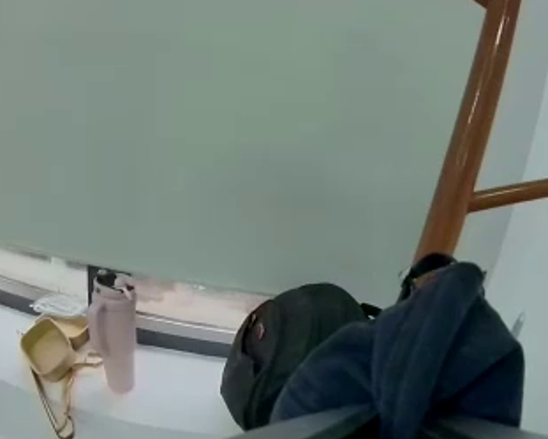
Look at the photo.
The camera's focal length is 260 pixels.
Prompt: The spot at pixel (372, 196) and the spot at pixel (481, 409): which is further from the camera?
Response: the spot at pixel (372, 196)

Prompt: How far is the navy jacket at (427, 355) from me, looking through this camera?
Response: approximately 72 mm

